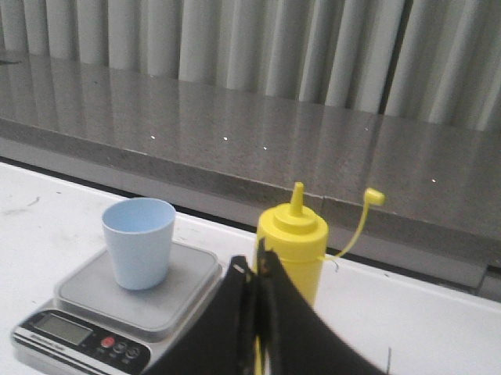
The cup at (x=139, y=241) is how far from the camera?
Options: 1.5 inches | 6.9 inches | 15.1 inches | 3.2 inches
15.1 inches
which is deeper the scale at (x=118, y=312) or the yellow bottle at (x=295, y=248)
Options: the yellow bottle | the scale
the scale
